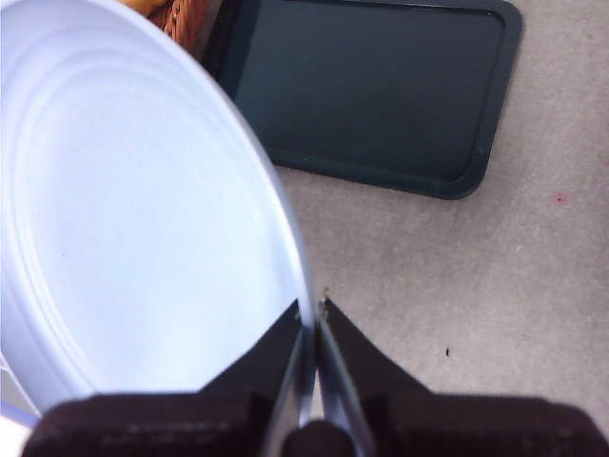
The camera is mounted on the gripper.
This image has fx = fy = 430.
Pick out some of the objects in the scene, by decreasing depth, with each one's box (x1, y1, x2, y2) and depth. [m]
1. brown wicker basket: [149, 0, 216, 53]; 0.363 m
2. dark green tray: [204, 0, 521, 198]; 0.351 m

